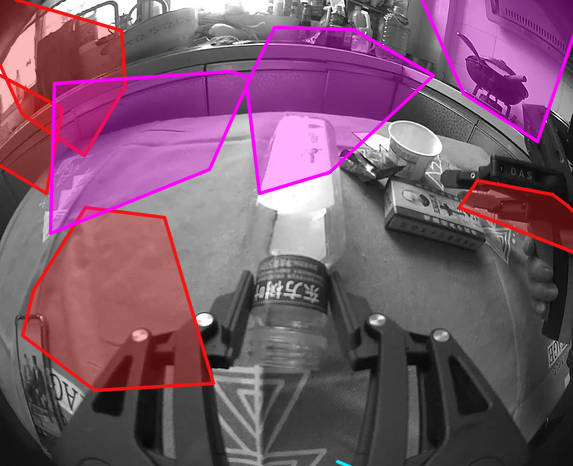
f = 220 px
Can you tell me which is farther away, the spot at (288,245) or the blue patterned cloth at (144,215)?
The blue patterned cloth at (144,215).
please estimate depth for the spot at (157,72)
~14.2 inches.
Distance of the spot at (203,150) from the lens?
~10.3 inches.
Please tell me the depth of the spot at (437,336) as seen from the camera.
~2.5 inches.
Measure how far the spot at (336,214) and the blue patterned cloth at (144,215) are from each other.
~7.2 inches.
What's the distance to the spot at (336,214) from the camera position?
~5.1 inches.
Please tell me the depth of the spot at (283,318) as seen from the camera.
~3.8 inches.
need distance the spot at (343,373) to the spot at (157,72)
~25.0 inches.
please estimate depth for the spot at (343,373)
~4.6 inches.
